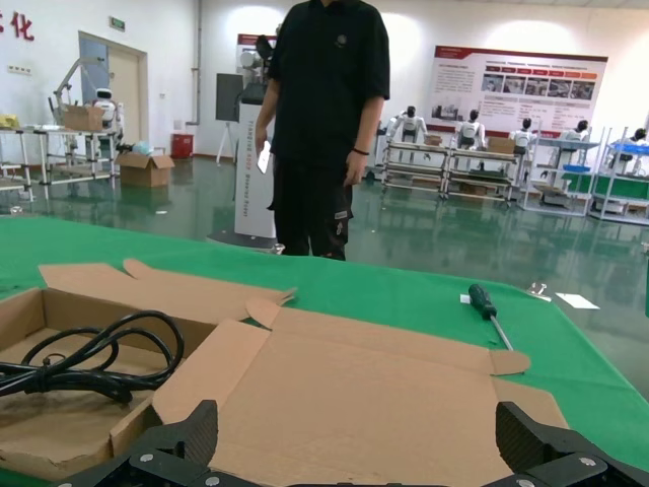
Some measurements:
### What depth would a depth sensor at the camera report for the point at (432,92)?
1: 66 centimetres
2: 628 centimetres
3: 139 centimetres
4: 296 centimetres
2

### Quick one: depth of the lid seen at (355,386)?
1: 230 centimetres
2: 67 centimetres
3: 124 centimetres
4: 36 centimetres
4

### Ranking the point at (505,57) and the point at (194,210) by distance from the camera, which comes out farther?
1: the point at (194,210)
2: the point at (505,57)
2

### Kindly provide the distance between the lid seen at (355,386) and the point at (513,49).
1: 1044 centimetres
2: 1555 centimetres
3: 471 centimetres
4: 701 centimetres
4

### Depth of the point at (388,127) from the viewer?
1: 256 centimetres
2: 165 centimetres
3: 617 centimetres
4: 398 centimetres
3

